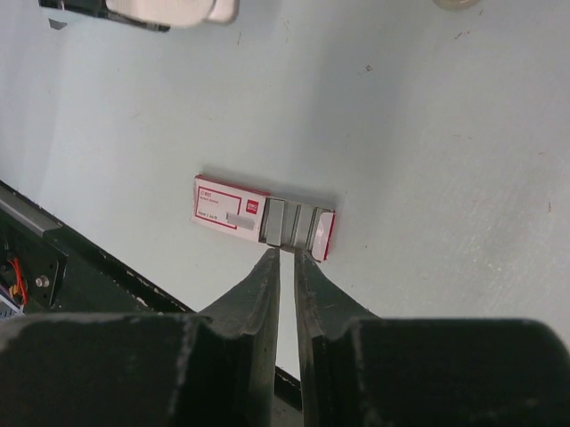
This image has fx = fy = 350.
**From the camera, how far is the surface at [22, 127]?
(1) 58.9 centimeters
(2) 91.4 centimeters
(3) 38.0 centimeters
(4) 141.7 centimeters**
3

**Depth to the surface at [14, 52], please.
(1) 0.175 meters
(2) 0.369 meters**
2

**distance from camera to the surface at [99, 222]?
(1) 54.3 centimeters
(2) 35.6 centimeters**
2

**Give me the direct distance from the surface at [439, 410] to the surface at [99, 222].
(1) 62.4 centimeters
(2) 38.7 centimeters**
2

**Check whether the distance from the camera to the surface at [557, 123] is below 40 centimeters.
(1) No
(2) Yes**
2

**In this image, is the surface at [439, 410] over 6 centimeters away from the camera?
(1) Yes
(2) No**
2

